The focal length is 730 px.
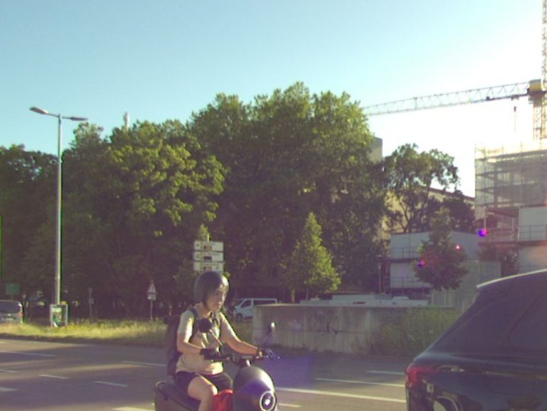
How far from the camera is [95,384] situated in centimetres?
1296

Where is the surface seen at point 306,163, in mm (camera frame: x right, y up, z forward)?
(3626, 4198, 79180)

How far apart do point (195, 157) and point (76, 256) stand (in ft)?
48.0

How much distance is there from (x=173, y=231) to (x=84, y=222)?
11.4 m

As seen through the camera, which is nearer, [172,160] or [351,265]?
[172,160]

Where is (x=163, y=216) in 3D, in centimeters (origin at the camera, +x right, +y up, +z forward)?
(-911, -104, 6276)

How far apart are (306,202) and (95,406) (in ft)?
226

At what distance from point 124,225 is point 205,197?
10.3 meters

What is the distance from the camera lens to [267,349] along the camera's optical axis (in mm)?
5733

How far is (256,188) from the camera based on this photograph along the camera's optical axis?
7511cm

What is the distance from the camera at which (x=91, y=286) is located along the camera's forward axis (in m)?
68.6

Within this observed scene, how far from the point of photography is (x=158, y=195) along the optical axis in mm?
66203

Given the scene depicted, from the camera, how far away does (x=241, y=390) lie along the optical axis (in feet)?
19.4

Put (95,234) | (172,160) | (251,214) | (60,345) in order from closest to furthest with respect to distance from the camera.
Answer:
(60,345) → (95,234) → (172,160) → (251,214)

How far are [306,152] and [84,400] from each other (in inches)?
2729

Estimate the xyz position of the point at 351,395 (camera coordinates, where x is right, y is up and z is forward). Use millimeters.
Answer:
(1134, -2696, 10458)

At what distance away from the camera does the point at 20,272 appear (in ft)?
225

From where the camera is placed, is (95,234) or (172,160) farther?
(172,160)

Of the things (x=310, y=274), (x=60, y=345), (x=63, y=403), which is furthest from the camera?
(x=310, y=274)

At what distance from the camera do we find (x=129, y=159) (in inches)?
2682

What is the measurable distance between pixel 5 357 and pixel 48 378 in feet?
21.3

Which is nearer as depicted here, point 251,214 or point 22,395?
point 22,395

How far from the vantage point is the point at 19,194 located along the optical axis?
78.5m
